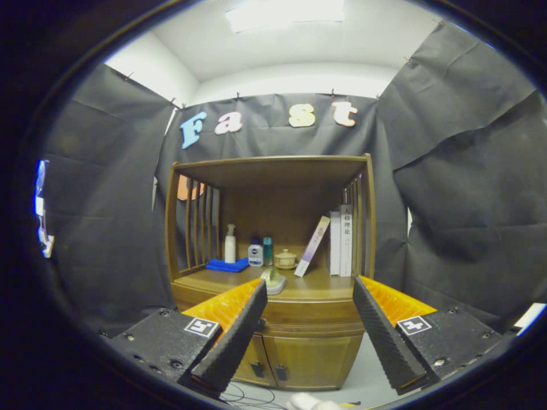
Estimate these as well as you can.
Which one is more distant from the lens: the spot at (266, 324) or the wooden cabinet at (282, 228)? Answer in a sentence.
It's the wooden cabinet at (282, 228).
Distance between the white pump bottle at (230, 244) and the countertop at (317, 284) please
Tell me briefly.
Best guess: 0.407 meters.
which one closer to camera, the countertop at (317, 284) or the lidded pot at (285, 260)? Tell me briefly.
Looks like the countertop.
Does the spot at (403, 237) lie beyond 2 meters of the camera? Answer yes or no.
No
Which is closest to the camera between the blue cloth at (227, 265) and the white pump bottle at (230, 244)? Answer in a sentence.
The blue cloth is in front.
